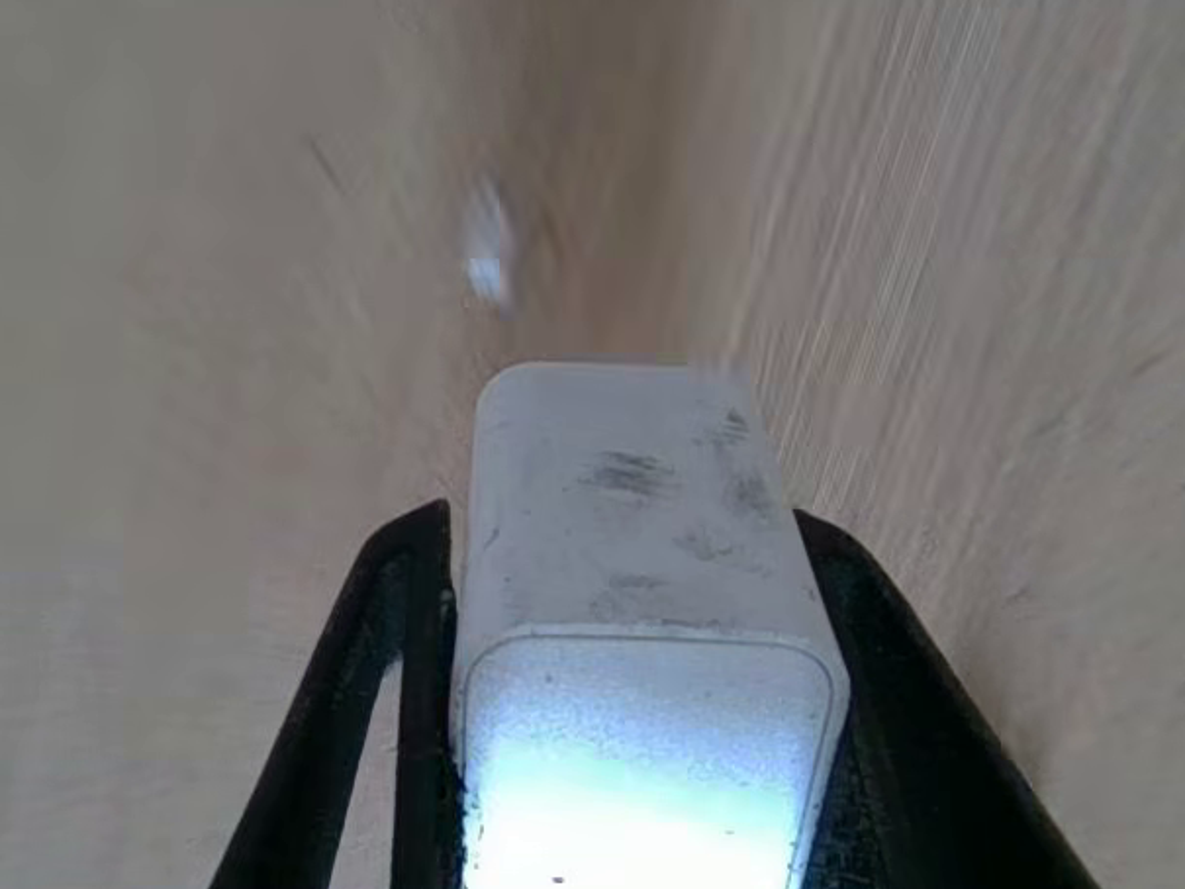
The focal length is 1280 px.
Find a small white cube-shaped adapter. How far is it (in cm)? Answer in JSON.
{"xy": [651, 672], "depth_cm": 9.2}
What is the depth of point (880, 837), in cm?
8.5
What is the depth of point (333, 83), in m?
0.154
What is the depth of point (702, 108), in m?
0.157
